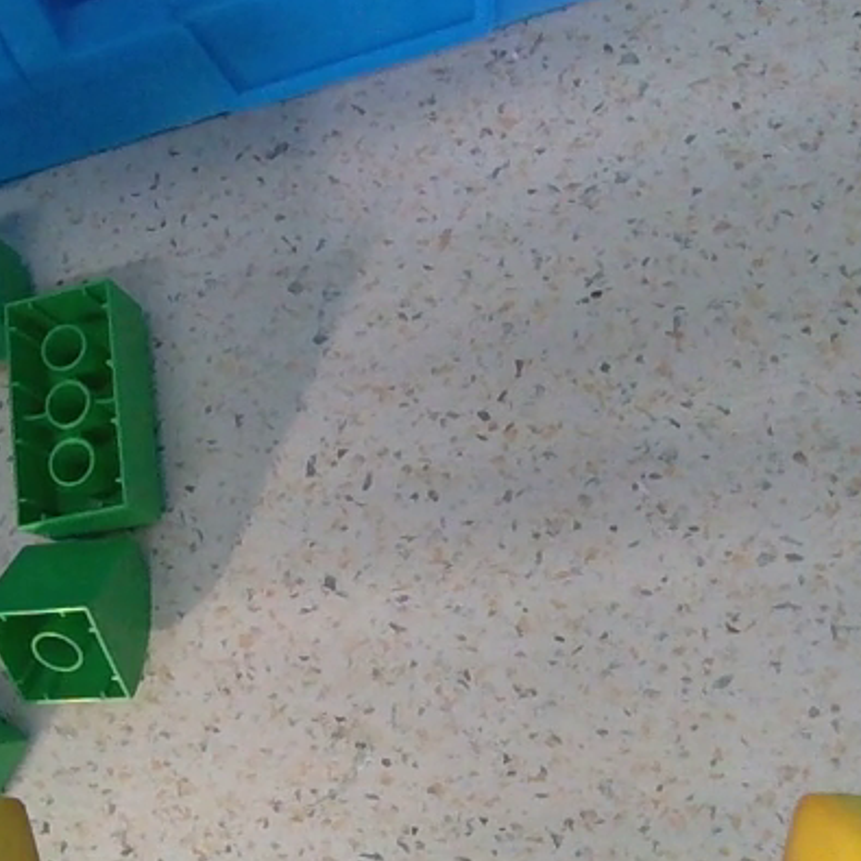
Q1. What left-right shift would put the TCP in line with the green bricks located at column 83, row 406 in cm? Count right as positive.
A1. -8.7

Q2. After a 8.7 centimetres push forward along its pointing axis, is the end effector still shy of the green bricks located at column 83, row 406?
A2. Yes

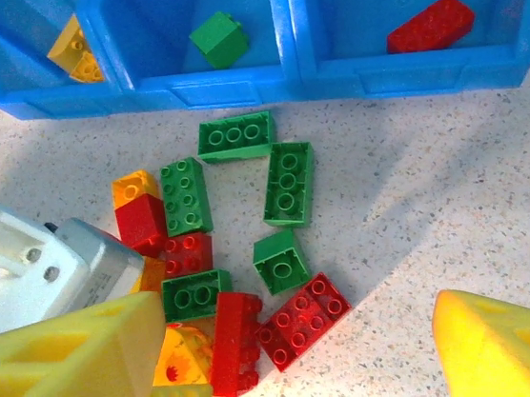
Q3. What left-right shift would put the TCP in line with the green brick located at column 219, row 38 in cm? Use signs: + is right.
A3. -6.8

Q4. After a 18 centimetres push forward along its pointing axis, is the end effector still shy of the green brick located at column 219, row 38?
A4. Yes

